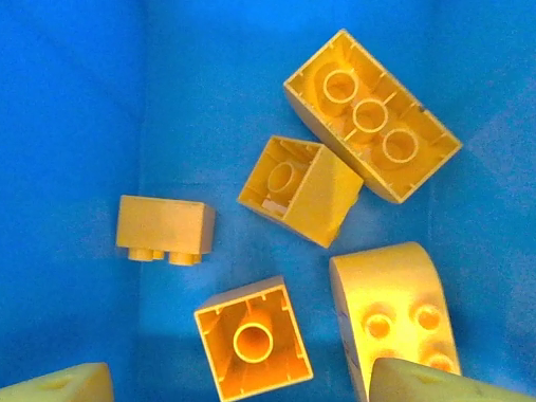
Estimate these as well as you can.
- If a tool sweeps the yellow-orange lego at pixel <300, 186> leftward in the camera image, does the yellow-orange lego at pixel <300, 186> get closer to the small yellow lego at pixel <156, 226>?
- yes
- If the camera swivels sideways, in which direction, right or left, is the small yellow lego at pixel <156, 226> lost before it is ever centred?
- right
